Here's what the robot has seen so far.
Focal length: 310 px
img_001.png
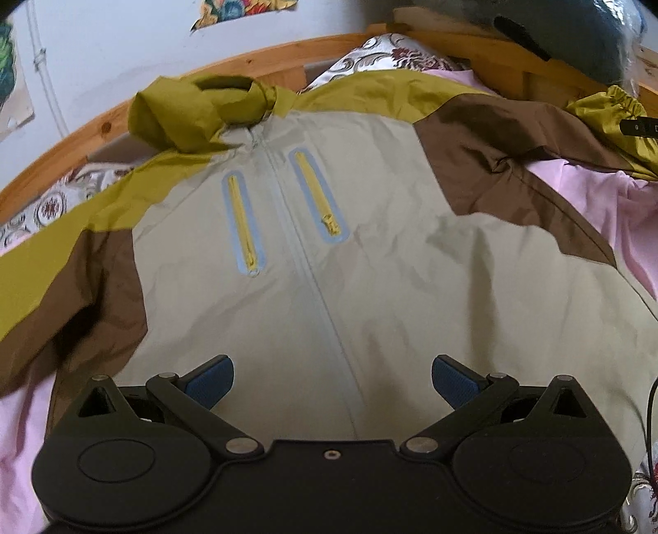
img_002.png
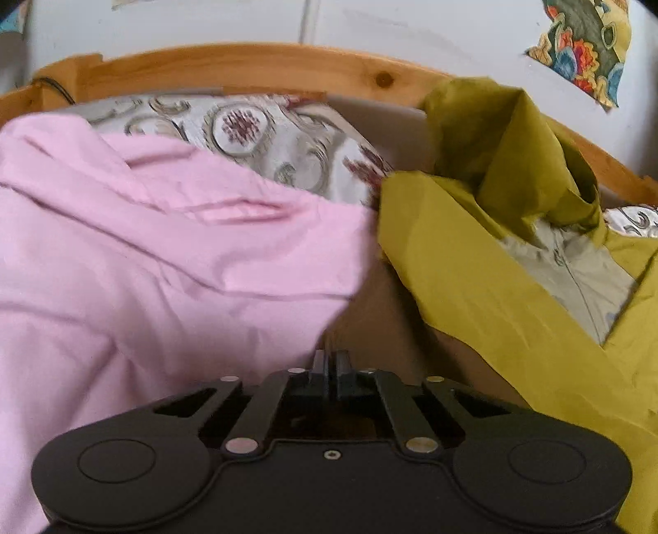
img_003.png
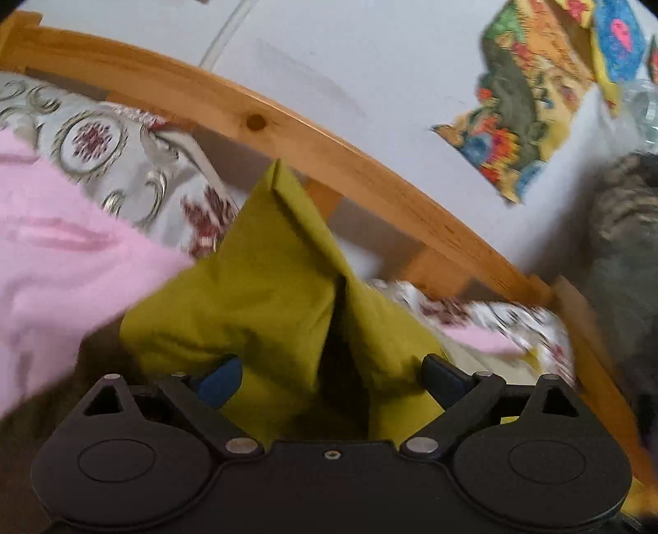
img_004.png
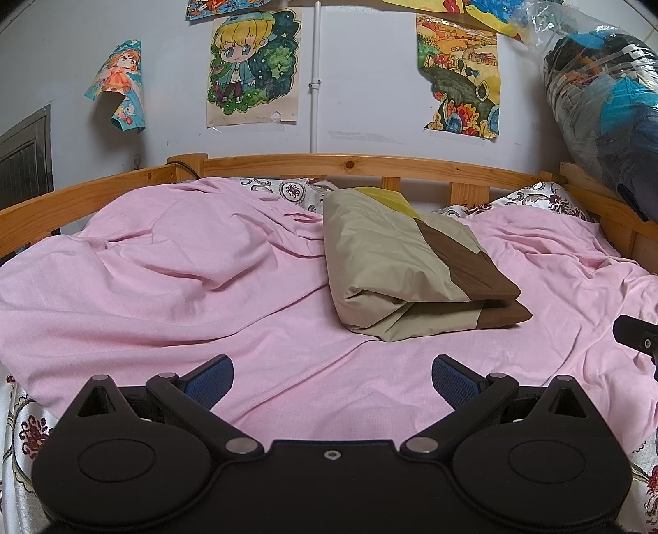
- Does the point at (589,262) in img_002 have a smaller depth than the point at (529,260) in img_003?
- Yes
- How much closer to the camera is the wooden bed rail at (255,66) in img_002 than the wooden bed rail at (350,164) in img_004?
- 47.2cm
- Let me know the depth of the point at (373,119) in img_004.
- 75.5cm
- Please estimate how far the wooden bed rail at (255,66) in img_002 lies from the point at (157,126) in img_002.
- 14.8cm
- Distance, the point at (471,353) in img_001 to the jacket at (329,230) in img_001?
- 19.7cm
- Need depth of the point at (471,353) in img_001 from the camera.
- 20.4cm
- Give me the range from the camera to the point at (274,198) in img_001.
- 35.5cm
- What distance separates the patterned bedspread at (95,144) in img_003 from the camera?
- 18.0cm
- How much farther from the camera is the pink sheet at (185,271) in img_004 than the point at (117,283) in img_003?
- 14.9cm
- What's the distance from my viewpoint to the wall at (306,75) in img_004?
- 69.8cm
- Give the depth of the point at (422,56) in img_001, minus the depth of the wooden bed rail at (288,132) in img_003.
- 13.1cm
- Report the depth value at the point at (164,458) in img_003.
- 5.0cm
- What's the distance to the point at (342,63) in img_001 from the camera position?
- 47.6cm
